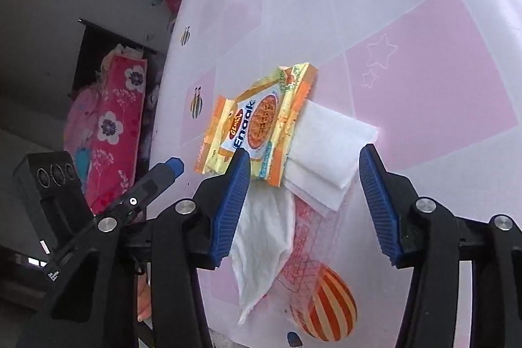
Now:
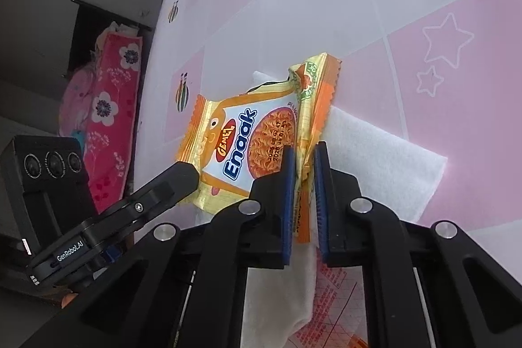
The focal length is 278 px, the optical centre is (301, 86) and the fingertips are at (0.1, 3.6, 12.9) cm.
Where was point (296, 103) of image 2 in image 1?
[279, 91]
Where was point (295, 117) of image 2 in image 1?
[277, 101]
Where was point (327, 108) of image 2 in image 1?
[304, 99]
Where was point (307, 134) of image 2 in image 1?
[287, 113]
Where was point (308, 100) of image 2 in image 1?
[291, 92]
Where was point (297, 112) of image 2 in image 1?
[280, 99]
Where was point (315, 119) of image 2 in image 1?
[294, 104]
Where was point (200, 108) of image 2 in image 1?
[221, 106]
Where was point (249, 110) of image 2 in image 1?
[251, 101]
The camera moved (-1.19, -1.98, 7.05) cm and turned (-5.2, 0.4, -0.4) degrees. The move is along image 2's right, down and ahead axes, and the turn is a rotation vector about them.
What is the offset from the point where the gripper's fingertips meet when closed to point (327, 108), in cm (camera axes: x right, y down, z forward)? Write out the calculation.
Same point in image 1: (304, 99)
Lens distortion: small
Without the rotation = (304, 99) rotated by (5.2, -0.4, 0.4) degrees = (302, 74)
Parallax in y = 74 − 108 = -34 px
Pixels from centre = 74 − 86 = -12 px
Depth = (focal length × move down − pixels from centre × move ahead) ÷ parallax = (278 × (-1.98) − (-12) × 7.05) ÷ (-34) = (-550.44 − (-84.6)) ÷ (-34) = -465.84 ÷ (-34) = 13.7 cm
Right of the camera = (x − centre x) × depth ÷ focal length = (327 − 301) × 13.7 ÷ 278 = 1.3 cm
Down from the camera = (y − centre y) × depth ÷ focal length = (108 − 86) × 13.7 ÷ 278 = 1.1 cm
Offset = (right, down, depth) − fingertips = (1.3, 1.1, 13.7) − (0.1, 3.6, 12.9) = (1.2, -2.5, 0.8) cm
If I closed now, would that point be between the fingertips? no
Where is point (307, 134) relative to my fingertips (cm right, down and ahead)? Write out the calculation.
Same point in image 1: (287, 113)
Lens distortion: small
Without the rotation = (287, 113) rotated by (5.2, -0.4, 0.4) degrees = (285, 88)
Parallax in y = 88 − 134 = -46 px
Pixels from centre = 88 − 86 = 2 px
Depth = (focal length × move down − pixels from centre × move ahead) ÷ parallax = (278 × (-1.98) − 2 × 7.05) ÷ (-46) = (-550.44 − 14.1) ÷ (-46) = -564.54 ÷ (-46) = 12.3 cm
Right of the camera = (x − centre x) × depth ÷ focal length = (307 − 301) × 12.3 ÷ 278 = 0.3 cm
Down from the camera = (y − centre y) × depth ÷ focal length = (134 − 86) × 12.3 ÷ 278 = 2.1 cm
Offset = (right, down, depth) − fingertips = (0.3, 2.1, 12.3) − (0.1, 3.6, 12.9) = (0.2, -1.5, -0.6) cm
If I closed now, would that point be between the fingertips? maybe
